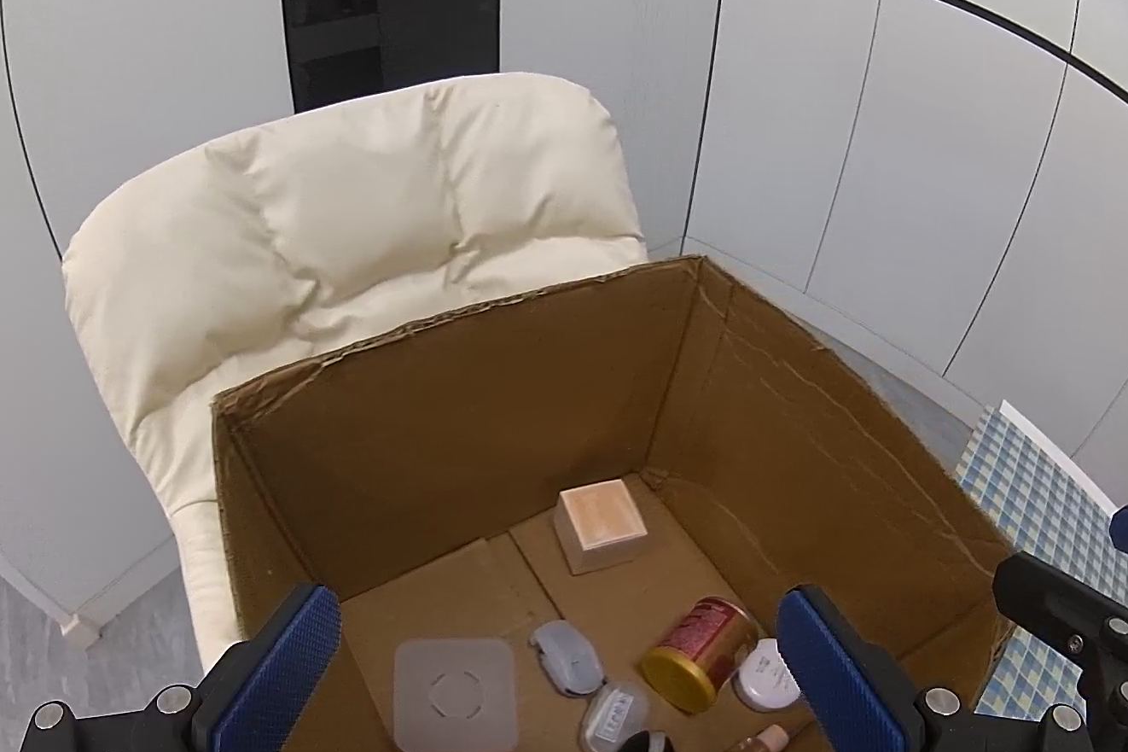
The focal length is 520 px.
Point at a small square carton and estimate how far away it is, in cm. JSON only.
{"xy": [601, 527], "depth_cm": 36.6}
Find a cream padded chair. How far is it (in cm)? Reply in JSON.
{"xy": [356, 220], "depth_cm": 37.7}
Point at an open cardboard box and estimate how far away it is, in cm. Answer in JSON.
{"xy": [834, 408], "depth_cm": 26.6}
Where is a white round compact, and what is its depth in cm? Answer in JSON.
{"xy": [765, 687], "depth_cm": 32.0}
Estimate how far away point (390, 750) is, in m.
0.27
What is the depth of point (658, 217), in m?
1.38
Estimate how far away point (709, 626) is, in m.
0.31
